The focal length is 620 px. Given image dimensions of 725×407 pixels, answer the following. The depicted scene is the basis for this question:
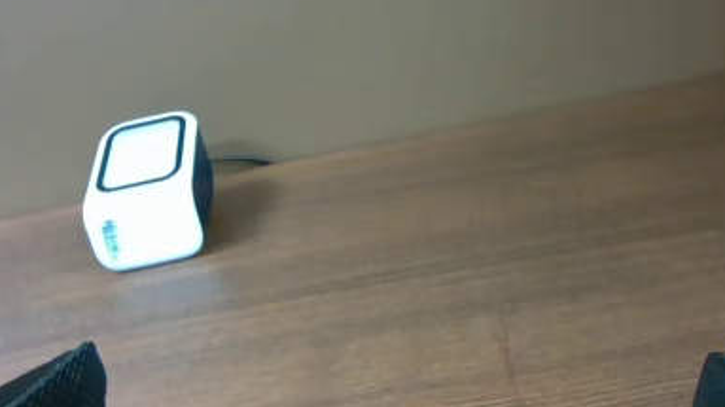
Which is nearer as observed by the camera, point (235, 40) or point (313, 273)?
point (313, 273)

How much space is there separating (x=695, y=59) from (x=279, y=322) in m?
0.494

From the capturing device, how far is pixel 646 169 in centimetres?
48.6

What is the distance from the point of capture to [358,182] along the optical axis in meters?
0.570

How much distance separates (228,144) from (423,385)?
1.219 ft

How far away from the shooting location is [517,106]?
2.038ft

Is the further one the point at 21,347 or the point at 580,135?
the point at 580,135

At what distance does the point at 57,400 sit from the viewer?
87 mm

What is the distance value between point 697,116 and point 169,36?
49.9 cm

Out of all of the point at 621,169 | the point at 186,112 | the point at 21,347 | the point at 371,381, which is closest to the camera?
the point at 371,381

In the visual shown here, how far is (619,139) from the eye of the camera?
54.0 cm

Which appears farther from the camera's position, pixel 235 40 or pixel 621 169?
pixel 235 40

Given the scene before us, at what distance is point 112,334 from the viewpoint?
0.447 metres

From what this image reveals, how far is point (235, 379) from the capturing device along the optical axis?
0.380m

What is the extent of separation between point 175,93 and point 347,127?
6.75 inches

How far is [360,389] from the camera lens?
352 mm

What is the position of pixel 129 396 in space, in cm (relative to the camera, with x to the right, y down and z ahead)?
(-14.0, 11.6, 38.8)

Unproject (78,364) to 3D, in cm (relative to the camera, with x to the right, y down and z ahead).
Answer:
(-4.0, 2.3, 9.2)

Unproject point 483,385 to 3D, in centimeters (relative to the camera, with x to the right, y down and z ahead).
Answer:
(6.5, 9.7, 33.3)

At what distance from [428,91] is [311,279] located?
0.251m

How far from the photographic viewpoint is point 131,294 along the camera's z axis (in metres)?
0.488

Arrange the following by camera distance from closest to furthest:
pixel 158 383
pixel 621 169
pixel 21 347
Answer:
pixel 158 383, pixel 21 347, pixel 621 169

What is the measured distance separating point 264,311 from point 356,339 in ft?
0.259
